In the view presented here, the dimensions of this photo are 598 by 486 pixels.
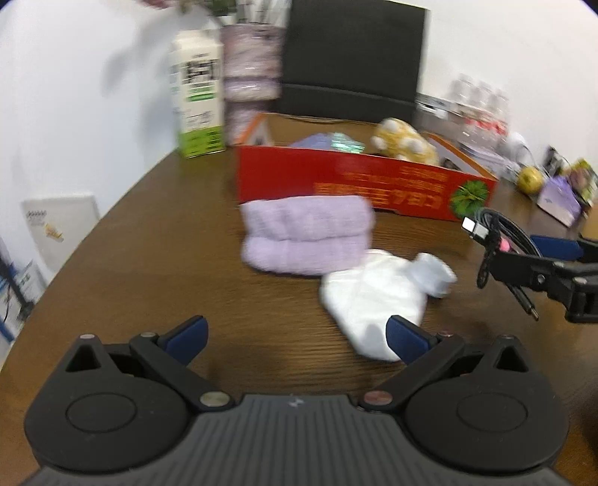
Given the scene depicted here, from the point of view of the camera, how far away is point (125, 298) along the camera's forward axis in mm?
187

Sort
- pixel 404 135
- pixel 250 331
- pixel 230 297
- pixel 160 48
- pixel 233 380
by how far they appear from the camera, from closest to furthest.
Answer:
pixel 233 380, pixel 250 331, pixel 230 297, pixel 404 135, pixel 160 48

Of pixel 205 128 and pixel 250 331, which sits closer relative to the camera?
pixel 250 331

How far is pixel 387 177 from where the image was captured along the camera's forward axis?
287 mm

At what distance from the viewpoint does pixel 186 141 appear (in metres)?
0.42

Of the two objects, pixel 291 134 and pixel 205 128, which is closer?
pixel 205 128

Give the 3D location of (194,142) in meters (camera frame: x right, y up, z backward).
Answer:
(-0.177, 0.184, -0.432)

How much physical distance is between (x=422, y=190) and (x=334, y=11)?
1.167 feet

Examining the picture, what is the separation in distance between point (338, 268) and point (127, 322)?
6.39 inches

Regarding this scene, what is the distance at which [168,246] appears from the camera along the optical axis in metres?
0.24

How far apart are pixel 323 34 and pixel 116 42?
0.49 m

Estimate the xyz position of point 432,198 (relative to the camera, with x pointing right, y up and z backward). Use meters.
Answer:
(0.162, 0.061, -0.302)

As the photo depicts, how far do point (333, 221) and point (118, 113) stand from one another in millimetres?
650

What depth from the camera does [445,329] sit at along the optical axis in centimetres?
18.5

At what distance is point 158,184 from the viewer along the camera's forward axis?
0.35 metres

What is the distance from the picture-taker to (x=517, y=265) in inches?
4.86

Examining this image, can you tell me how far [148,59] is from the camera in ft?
1.50

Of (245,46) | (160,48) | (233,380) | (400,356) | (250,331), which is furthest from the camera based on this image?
(160,48)

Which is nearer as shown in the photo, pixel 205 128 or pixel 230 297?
pixel 230 297

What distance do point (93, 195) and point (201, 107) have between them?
1.672ft

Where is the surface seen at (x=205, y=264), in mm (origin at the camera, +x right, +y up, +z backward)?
(-79, -12, -228)

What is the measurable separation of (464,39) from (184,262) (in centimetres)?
72.5

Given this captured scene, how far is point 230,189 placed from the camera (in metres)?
0.35
